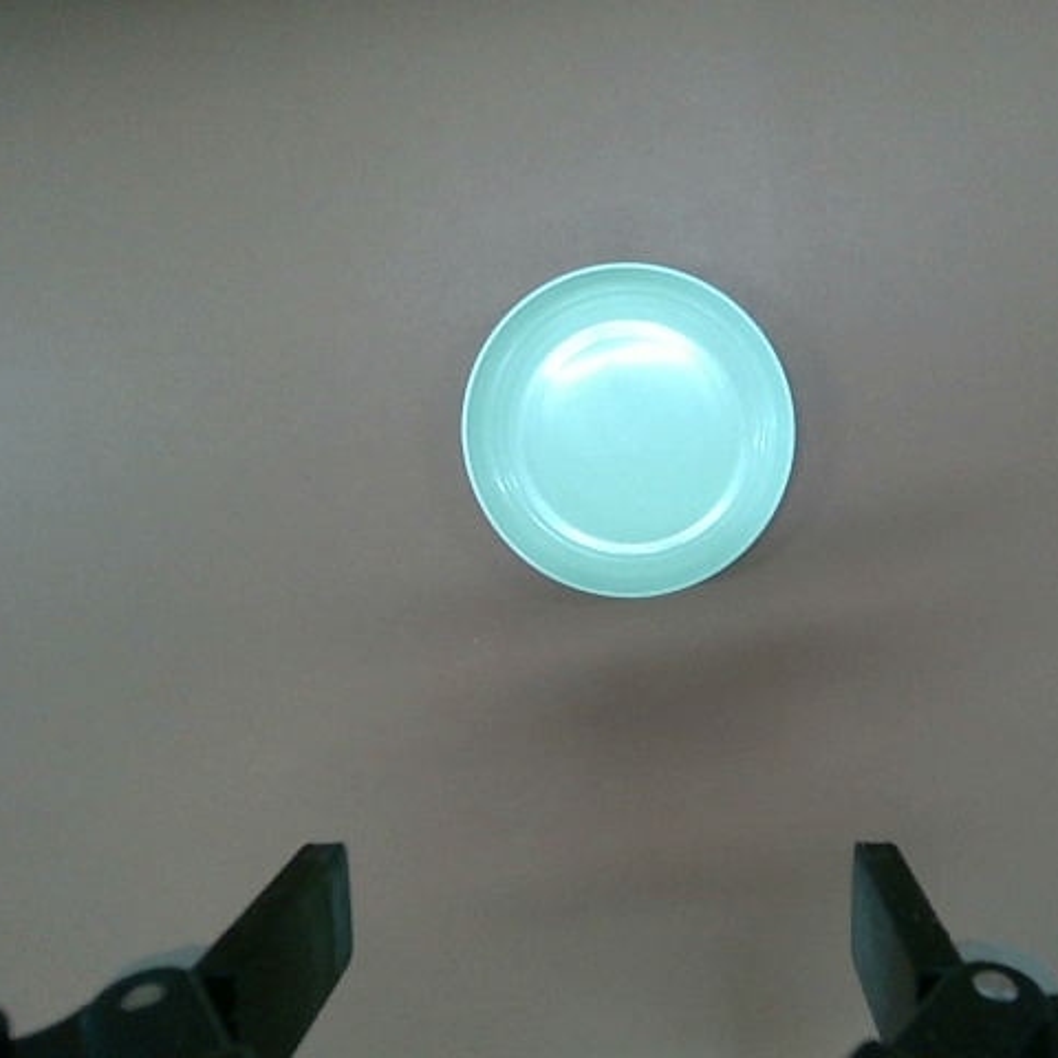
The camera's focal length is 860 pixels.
Q: Before I do anything, I need to know how wide the green plate seen at column 631, row 430 is. Use mm.
A: 199 mm
Q: From this vantage point, how far off is the green plate seen at column 631, row 430, in mm?
A: 526 mm
